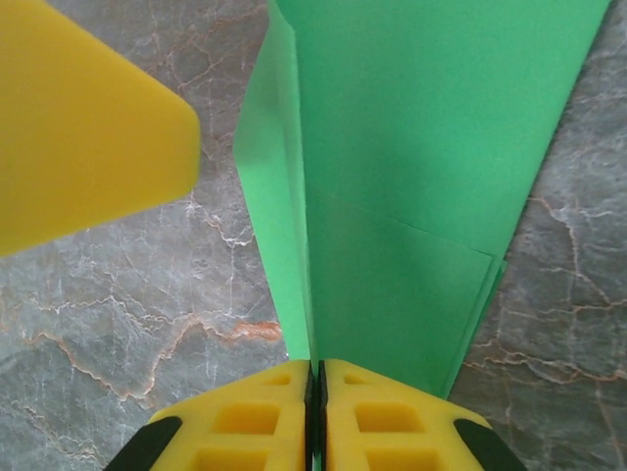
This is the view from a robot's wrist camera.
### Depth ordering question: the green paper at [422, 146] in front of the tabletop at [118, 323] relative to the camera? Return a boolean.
true

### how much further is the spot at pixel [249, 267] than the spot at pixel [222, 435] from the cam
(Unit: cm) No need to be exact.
Around 7cm, I think.

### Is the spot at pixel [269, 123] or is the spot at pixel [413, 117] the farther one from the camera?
The more distant is the spot at pixel [269, 123].

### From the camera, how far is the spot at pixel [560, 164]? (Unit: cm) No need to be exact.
The spot at pixel [560, 164] sits about 8cm away.

